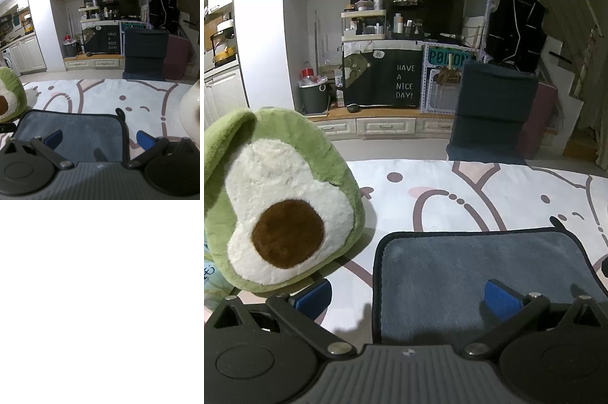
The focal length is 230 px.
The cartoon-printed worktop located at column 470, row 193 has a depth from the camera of 348 mm.
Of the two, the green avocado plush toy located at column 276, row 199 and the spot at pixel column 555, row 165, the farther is the spot at pixel column 555, row 165.
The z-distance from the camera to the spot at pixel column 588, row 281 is 222 mm.
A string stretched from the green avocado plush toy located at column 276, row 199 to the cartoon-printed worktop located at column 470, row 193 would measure 271 mm.
